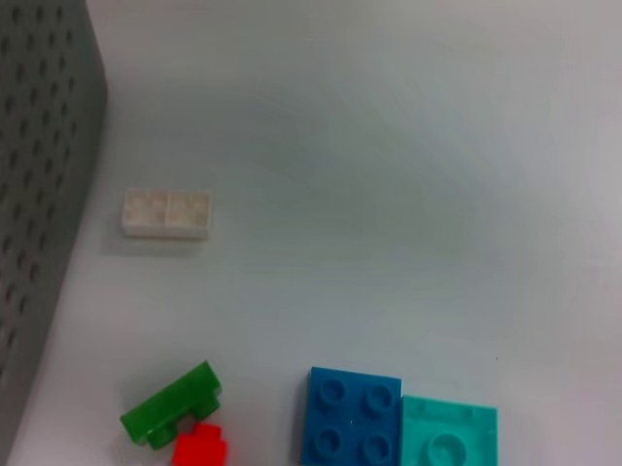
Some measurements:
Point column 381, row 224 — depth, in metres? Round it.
About 0.23 m
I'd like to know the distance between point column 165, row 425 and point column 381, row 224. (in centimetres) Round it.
About 11 cm
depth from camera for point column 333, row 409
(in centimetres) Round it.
About 19 cm
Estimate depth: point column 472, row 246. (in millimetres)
About 232 mm
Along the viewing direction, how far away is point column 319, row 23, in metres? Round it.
About 0.27 m
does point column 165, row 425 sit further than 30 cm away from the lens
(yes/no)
No
